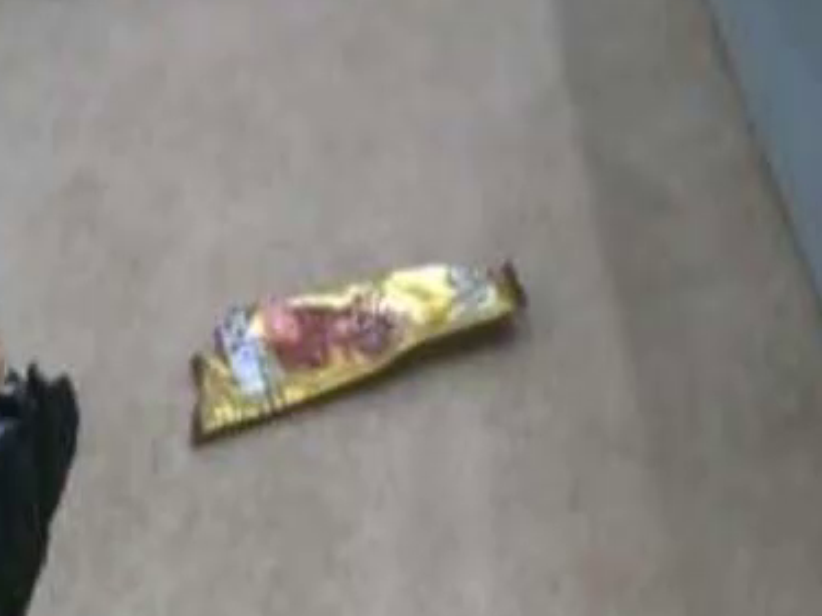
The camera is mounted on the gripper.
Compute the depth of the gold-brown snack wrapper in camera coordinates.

64.5 cm

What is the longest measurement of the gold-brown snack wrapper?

19.9 cm

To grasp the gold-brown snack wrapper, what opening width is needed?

6.1 cm

